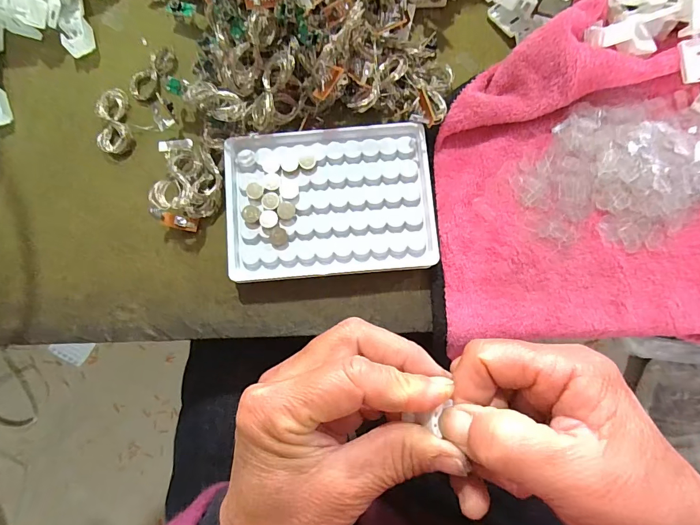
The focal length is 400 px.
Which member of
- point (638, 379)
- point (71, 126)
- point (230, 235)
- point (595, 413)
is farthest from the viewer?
point (638, 379)

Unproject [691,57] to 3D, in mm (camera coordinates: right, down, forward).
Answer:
(213, -128, 248)

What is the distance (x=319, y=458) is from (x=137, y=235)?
191 mm

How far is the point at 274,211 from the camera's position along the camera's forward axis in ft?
0.81

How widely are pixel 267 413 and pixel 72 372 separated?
1.03 m

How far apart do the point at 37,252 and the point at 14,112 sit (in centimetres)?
10.3

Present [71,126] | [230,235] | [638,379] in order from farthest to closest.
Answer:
[638,379], [71,126], [230,235]

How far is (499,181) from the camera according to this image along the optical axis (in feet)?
0.87

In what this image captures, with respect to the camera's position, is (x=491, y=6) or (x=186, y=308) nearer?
(x=186, y=308)

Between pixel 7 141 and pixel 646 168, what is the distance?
429 mm

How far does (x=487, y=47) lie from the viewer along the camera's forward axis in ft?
0.93

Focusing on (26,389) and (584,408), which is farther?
(26,389)

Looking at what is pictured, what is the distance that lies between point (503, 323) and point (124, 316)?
242 mm

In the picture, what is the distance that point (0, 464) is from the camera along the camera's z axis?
35.84 inches

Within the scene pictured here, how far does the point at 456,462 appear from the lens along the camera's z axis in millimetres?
172

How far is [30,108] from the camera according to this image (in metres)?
0.28

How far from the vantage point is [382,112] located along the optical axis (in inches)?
10.89

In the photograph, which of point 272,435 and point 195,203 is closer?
point 272,435

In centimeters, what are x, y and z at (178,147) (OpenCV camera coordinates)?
(-11.7, -7.8, 27.0)

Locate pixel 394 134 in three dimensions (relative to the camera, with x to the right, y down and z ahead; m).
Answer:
(0.029, -0.084, 0.261)

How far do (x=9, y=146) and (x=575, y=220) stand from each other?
38.7 cm

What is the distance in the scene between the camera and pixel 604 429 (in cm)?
15.7

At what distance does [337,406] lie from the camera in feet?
0.55
